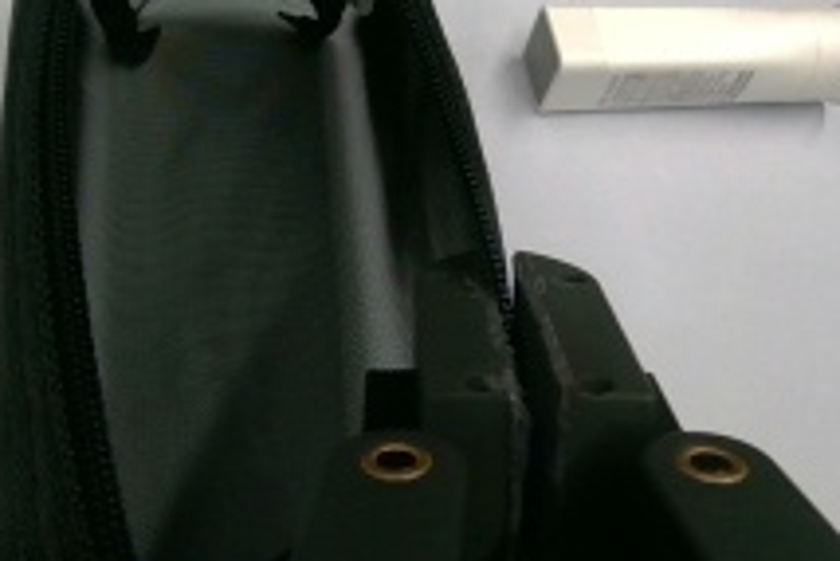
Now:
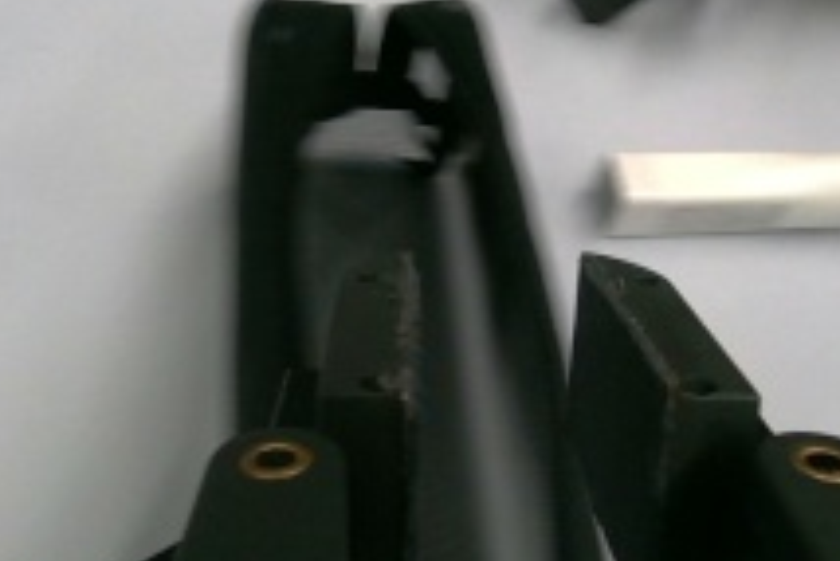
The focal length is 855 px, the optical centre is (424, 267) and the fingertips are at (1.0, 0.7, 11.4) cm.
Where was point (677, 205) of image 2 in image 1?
[623, 73]
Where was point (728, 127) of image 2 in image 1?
out of view
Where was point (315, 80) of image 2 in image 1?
out of view
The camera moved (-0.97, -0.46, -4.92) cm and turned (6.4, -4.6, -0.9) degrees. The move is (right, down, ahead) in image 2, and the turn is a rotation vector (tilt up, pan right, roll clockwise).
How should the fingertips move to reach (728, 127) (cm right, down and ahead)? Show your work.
Match in image 1: out of view, so can't triangulate
Depth ≈ 29.4 cm
Right of the camera = (x - centre x) * depth / focal length = (728 - 424) * 29.4 / 855 = 10.5 cm
Down from the camera = (y - centre y) * depth / focal length = (127 - 267) * 29.4 / 855 = -4.8 cm
Offset = (right, down, depth) - fingertips = (10.5, -4.8, 29.4) - (1.0, 0.7, 11.4) = (9.5, -5.5, 18.0) cm
Would closing now pinch that exact spot? no
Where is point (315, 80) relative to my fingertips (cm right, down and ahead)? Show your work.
Match in image 1: out of view, so can't triangulate
Depth ≈ 20.7 cm
Right of the camera = (x - centre x) * depth / focal length = (315 - 424) * 20.7 / 855 = -2.6 cm
Down from the camera = (y - centre y) * depth / focal length = (80 - 267) * 20.7 / 855 = -4.5 cm
Offset = (right, down, depth) - fingertips = (-2.6, -4.5, 20.7) - (1.0, 0.7, 11.4) = (-3.6, -5.2, 9.3) cm
Would closing now pinch that exact spot? no
